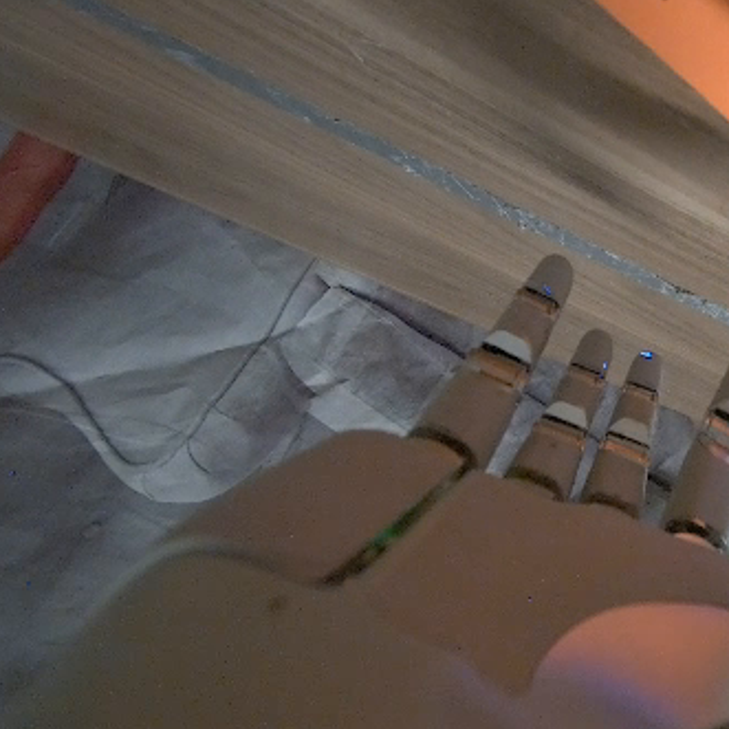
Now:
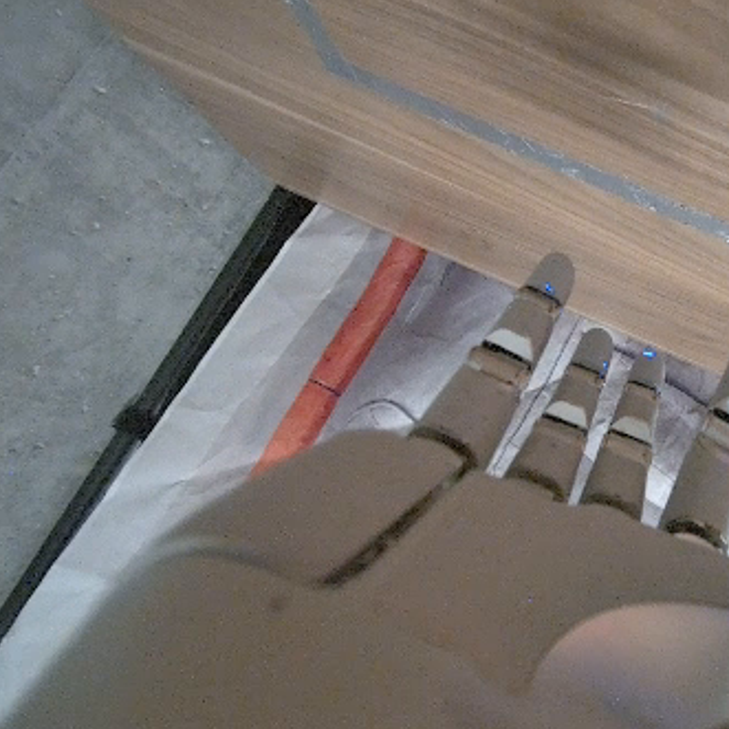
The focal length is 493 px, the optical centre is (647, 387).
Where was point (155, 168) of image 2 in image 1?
out of view
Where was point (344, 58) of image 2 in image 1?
out of view
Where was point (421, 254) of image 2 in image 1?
[69, 161]
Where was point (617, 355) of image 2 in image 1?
[365, 305]
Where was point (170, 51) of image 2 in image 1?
out of view
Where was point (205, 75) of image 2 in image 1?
out of view
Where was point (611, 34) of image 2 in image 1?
out of view
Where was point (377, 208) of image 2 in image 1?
out of view
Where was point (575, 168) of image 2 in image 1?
[181, 51]
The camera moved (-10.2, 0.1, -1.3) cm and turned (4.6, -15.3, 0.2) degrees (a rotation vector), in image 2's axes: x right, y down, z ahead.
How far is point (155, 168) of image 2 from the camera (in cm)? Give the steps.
Match in image 1: out of view, so can't triangulate
Depth: about 43.1 cm
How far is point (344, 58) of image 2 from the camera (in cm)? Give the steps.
Match in image 1: out of view, so can't triangulate
Depth: about 28.7 cm
